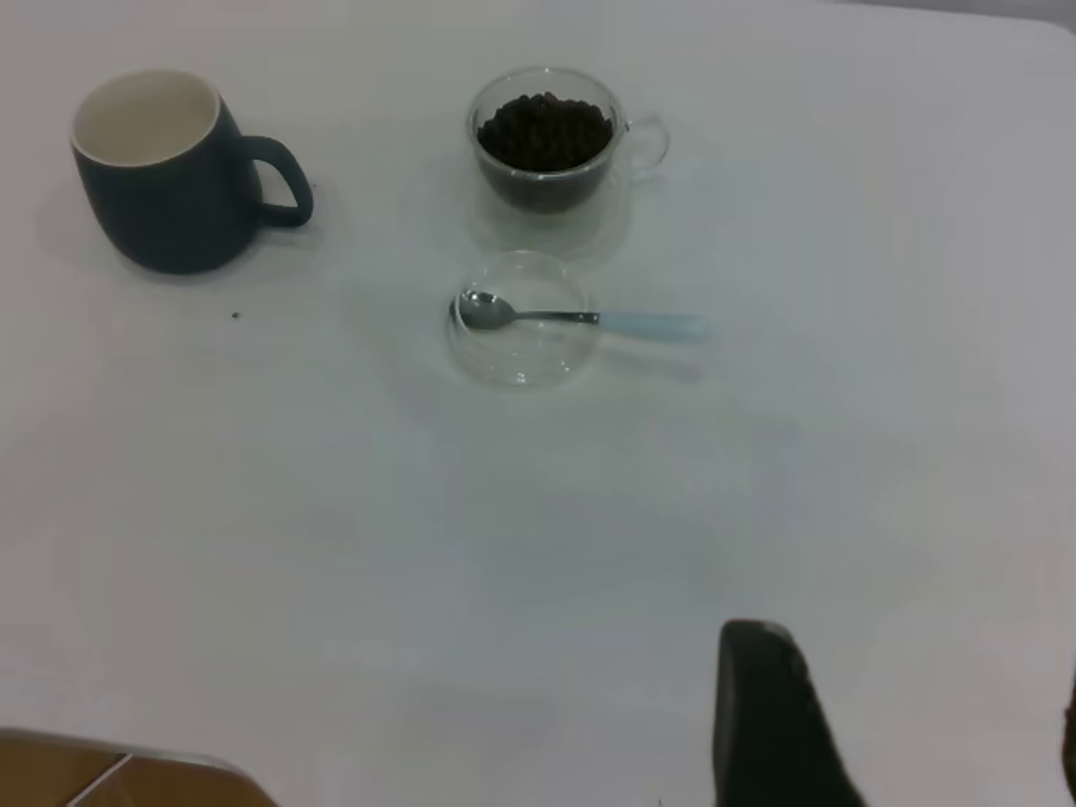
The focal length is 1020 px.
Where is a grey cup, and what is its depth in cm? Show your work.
Position in the image: (160, 177)
Edges: (93, 209), (242, 135)
Size in pixels = √((242 - 93)² + (209 - 135)²) = 166 px
Physical size ≈ 9.2 cm
Depth = focal length × physical size / size in pixels = 1020 × 9.2 / 166 = 56.5 cm
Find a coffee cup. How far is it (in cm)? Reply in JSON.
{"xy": [542, 143], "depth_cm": 55.6}
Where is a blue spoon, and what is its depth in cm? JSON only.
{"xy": [555, 316], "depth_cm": 56.7}
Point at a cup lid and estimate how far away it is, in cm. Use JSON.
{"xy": [522, 343], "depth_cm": 55.8}
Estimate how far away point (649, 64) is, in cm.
66.9
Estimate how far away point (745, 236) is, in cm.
59.4
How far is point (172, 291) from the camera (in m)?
0.58
